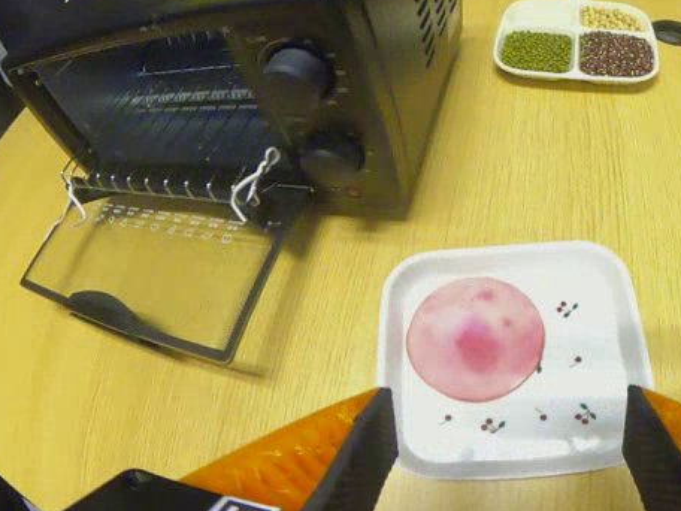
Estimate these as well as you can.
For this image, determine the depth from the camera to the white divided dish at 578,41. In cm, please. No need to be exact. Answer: 37 centimetres
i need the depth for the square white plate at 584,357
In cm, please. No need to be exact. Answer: 23 centimetres
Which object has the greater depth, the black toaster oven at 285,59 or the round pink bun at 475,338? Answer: the round pink bun
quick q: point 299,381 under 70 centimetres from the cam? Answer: yes
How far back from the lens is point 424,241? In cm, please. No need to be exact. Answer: 31 centimetres
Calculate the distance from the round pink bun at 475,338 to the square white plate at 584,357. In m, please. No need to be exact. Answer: 0.06 metres
